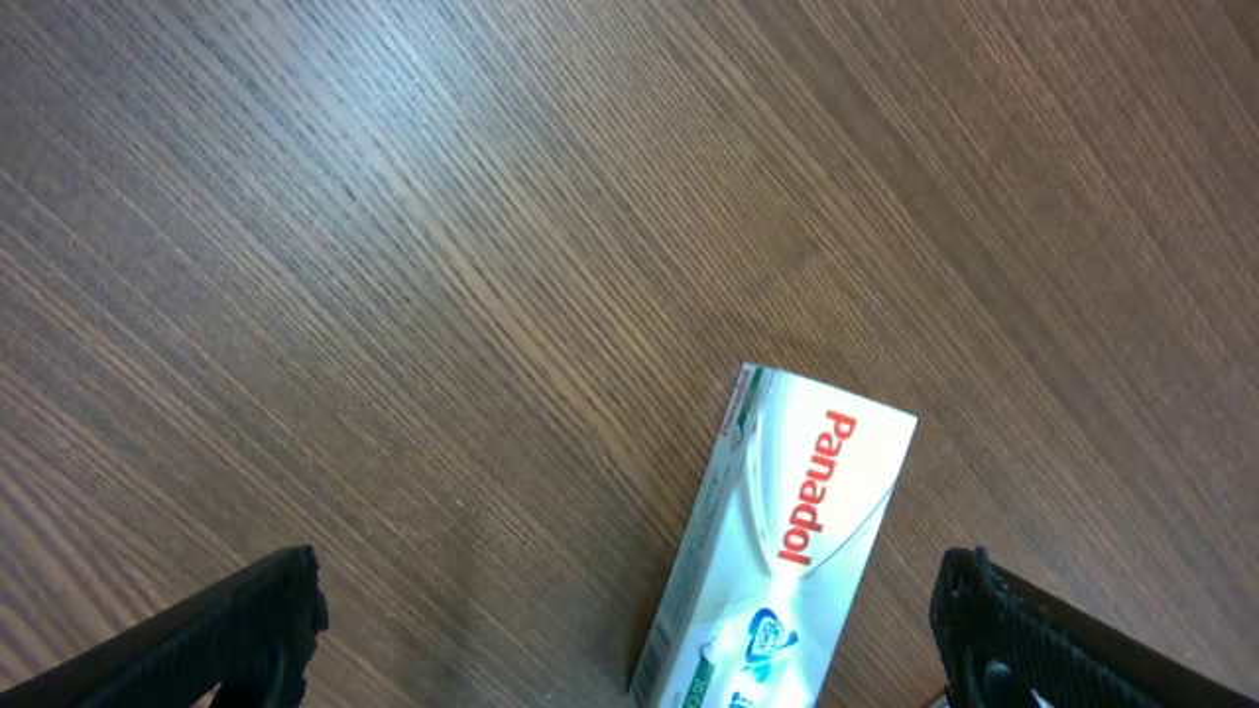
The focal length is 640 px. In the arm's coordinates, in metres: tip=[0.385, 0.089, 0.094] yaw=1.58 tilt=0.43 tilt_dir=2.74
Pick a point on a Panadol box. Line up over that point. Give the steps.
Panadol box: pixel (787, 531)
Where the gripper would land: (566, 442)
Gap right in the image ≈ 0.064 m
Gap up in the image ≈ -0.025 m
Image right, in the arm's axes = (cos(yaw), sin(yaw)) = (cos(1.58), sin(1.58)) = (-0.009, 1.000)
Image up, in the arm's axes = (-sin(yaw), cos(yaw)) = (-1.000, -0.009)
Move = gap right × image right + gap up × image up = 0.064 × (-0.009, 1.000) + (-0.025) × (-1.000, -0.009) = (0.024, 0.064) m
Target = tip + move = (0.385, 0.089) + (0.024, 0.064) = (0.409, 0.153) m
Length of the move = √(0.024² + 0.064²) = 0.068 m
Already lined up (within 0.02 m)? 0.068 ≥ 0.02, so no
